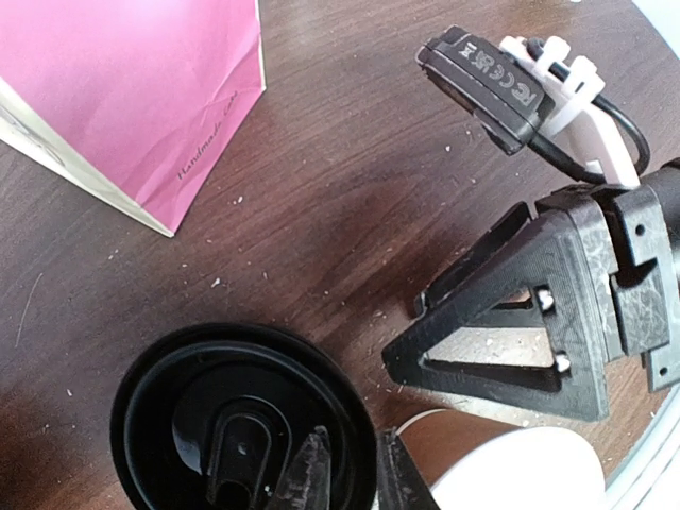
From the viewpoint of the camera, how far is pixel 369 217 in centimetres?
19.9

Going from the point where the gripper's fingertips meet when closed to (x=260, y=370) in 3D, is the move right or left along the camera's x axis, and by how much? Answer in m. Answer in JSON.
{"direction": "left", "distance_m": 0.045}

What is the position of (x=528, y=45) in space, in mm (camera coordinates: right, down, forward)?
(62, -76, 97)

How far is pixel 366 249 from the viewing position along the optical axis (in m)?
0.196

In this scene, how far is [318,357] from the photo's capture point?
17.5 centimetres

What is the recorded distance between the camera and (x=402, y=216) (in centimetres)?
20.1

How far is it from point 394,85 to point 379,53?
0.098 feet

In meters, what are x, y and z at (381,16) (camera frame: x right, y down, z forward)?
(0.024, -0.188, 0.225)

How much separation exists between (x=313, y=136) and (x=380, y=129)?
0.041 metres

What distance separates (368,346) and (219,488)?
11.1 cm

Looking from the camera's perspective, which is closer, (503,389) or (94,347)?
(503,389)

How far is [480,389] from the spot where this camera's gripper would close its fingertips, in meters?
0.047

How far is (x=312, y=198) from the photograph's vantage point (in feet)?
0.646

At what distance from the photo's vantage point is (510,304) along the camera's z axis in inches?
6.69

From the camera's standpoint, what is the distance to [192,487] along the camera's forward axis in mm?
149

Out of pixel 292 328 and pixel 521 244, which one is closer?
pixel 521 244

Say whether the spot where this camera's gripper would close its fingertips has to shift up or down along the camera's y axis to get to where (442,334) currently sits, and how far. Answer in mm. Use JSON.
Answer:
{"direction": "up", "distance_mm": 30}

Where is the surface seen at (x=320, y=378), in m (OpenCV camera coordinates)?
(-0.015, 0.057, 0.173)

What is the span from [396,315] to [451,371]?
0.254 feet

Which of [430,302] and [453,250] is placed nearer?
[430,302]

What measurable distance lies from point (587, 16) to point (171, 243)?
44.9cm

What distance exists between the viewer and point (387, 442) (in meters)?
0.082

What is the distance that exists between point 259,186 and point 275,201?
13mm

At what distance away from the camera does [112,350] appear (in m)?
0.170

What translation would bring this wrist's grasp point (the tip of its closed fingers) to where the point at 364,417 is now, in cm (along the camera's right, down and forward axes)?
(0.7, 2.6, 8.1)
